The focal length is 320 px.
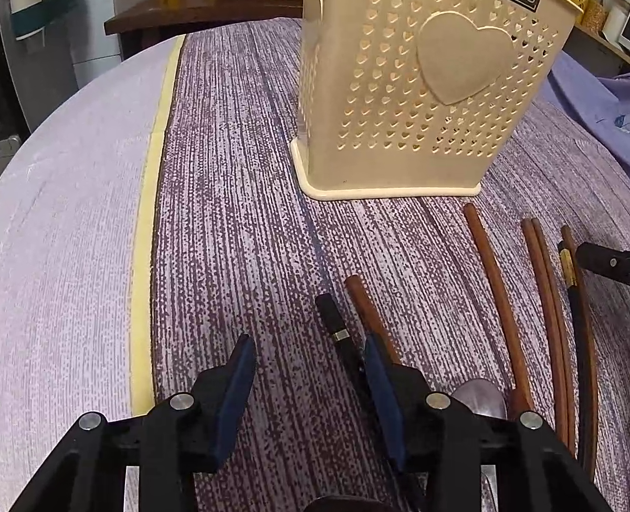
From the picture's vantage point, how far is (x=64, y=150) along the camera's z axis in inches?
7.49

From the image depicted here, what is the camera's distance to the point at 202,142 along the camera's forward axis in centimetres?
20.5

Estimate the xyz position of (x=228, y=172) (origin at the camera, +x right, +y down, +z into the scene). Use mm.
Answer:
(-53, -51, 189)

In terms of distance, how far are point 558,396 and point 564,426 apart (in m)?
0.018

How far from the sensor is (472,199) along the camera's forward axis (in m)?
0.207

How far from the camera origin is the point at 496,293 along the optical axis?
0.522 ft

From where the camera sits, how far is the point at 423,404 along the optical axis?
0.073 metres

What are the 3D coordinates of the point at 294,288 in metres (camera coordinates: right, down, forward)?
(-0.010, 0.015, 0.151)

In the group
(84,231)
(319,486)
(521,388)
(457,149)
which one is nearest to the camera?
(319,486)

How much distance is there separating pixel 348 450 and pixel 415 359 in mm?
51

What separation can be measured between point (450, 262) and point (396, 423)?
0.121 meters

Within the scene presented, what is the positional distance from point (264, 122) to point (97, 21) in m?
0.748

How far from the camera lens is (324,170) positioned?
171mm

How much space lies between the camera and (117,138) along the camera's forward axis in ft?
0.659

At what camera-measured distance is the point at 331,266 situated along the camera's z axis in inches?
6.32

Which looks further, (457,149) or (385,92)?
(457,149)

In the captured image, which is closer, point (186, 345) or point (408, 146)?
point (186, 345)
